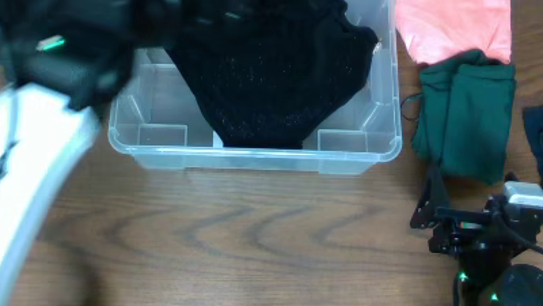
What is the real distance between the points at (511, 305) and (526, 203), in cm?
18.6
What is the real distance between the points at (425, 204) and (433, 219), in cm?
4.3
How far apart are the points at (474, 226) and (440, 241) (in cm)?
4.2
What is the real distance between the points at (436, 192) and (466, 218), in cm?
4.3
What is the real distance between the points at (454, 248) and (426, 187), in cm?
7.9
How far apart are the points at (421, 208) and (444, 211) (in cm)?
5.7
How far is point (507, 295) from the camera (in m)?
0.585
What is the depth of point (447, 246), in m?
0.721
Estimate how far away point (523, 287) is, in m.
0.589
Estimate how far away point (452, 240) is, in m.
0.704
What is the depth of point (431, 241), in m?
0.734
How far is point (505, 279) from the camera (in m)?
0.594
